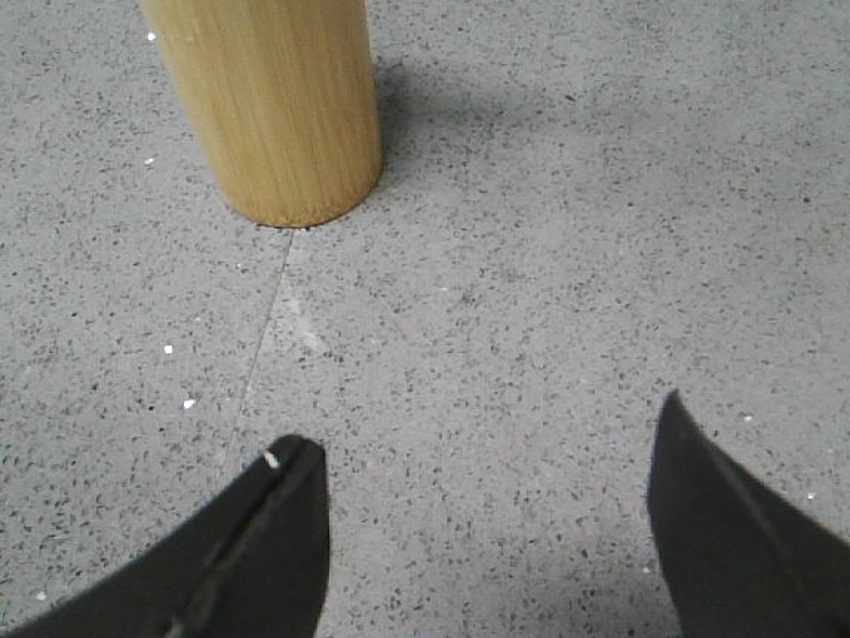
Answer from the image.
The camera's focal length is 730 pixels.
- gripper advance to level with the bamboo holder at (258, 24): 16 cm.
- lateral correction for the bamboo holder at (258, 24): Left.
